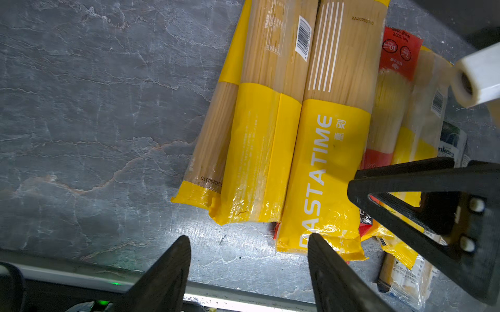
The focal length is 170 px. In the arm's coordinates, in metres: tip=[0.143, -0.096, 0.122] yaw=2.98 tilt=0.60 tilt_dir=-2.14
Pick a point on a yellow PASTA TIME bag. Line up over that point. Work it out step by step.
Yellow PASTA TIME bag: at (325, 162)
Spot straight below the gripper: (230, 215)
Offset right in the image ~ 0.098 m
Offset up in the image ~ 0.044 m
Image right, in the arm's axes = (cos(yaw), sin(yaw)) = (cos(2.98), sin(2.98)) = (-0.987, 0.161)
Image up, in the arm's axes = (-sin(yaw), cos(yaw)) = (-0.161, -0.987)
Move = offset right * image right + offset up * image up = 0.098 * (-0.987, 0.161) + 0.044 * (-0.161, -0.987) = (-0.104, -0.028) m
Target = tip + move = (0.143, -0.096) + (-0.104, -0.028) = (0.039, -0.124) m
Distance to move = sqrt((-0.104)**2 + (-0.028)**2) = 0.108 m
Lined up before moving (within 0.02 m)? 0.108 >= 0.02, so no
